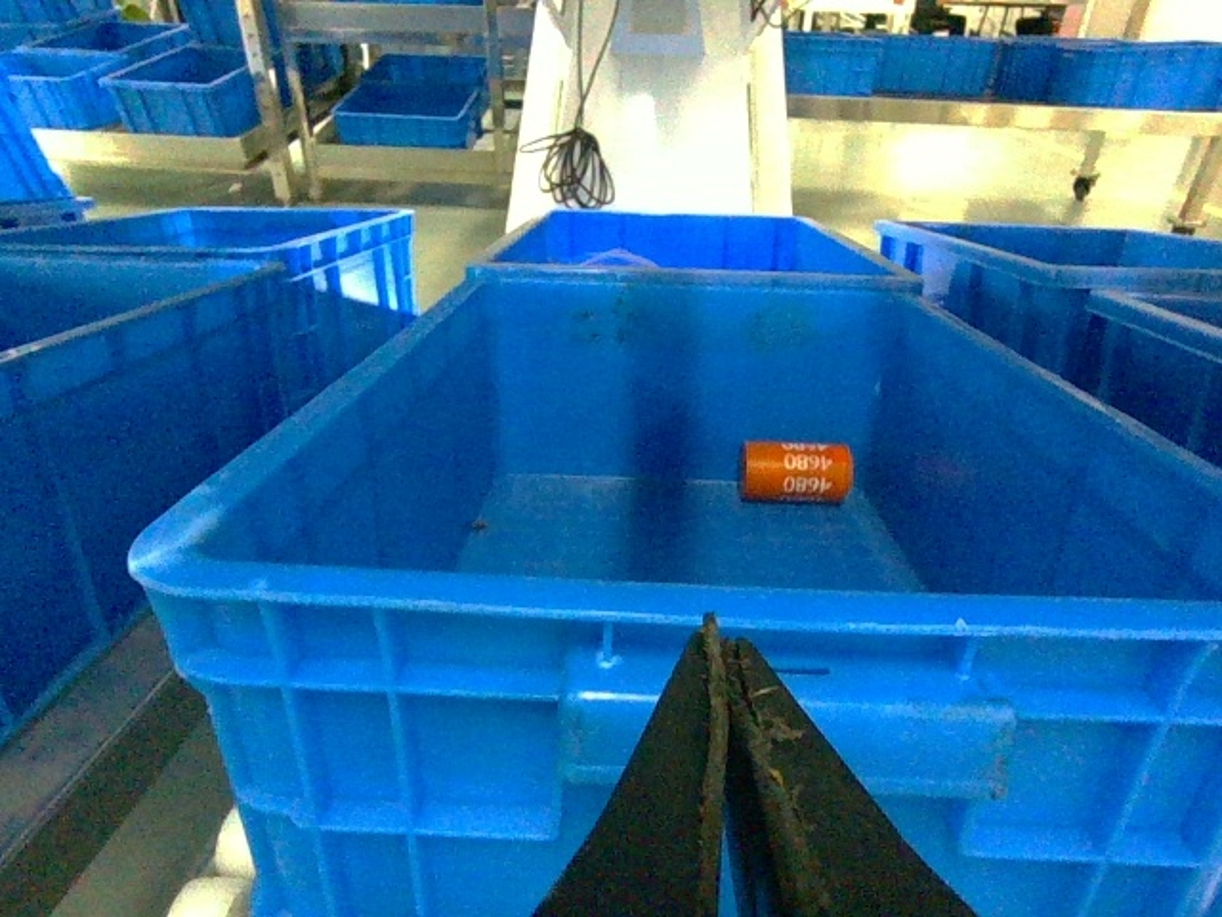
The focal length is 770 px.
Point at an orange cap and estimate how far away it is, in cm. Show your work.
Location: (797, 472)
Edge pixels: (741, 472), (854, 472)
Size in the image = 854 - 741 = 113 px
Real size ≈ 8.2 cm
Distance = focal length * real size / size in the image = 770 * 8.2 / 113 = 55.9 cm
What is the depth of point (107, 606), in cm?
40.2
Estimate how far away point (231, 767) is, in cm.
20.8
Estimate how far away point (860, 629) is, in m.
0.17
